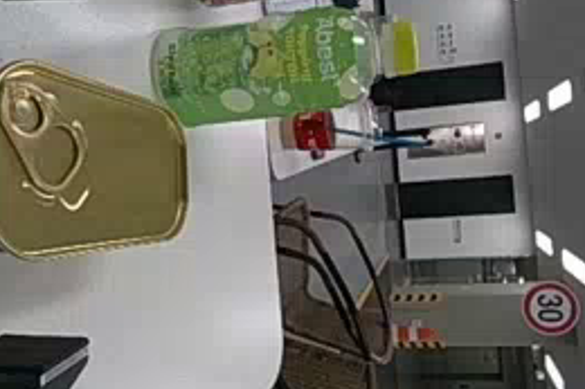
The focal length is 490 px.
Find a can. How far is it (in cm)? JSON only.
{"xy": [48, 154], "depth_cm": 14.1}
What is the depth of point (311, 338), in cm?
161.7
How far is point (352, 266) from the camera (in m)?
5.36
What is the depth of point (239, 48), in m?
0.27
